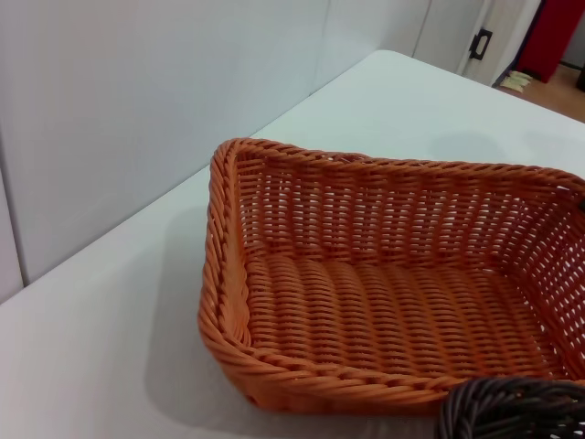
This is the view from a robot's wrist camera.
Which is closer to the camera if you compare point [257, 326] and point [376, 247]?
point [257, 326]
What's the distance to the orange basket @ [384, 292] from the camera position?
0.419 m
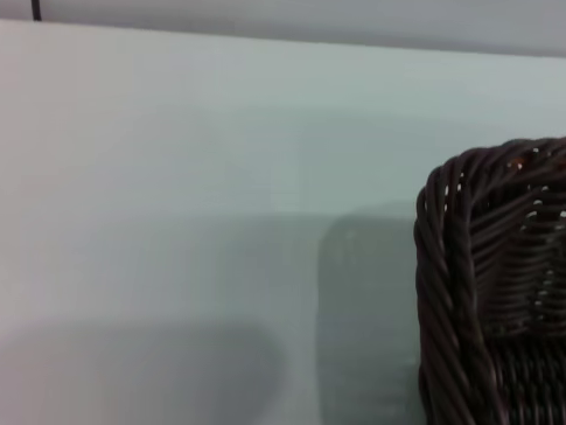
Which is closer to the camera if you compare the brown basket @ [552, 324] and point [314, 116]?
the brown basket @ [552, 324]
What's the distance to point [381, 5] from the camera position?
0.400 m
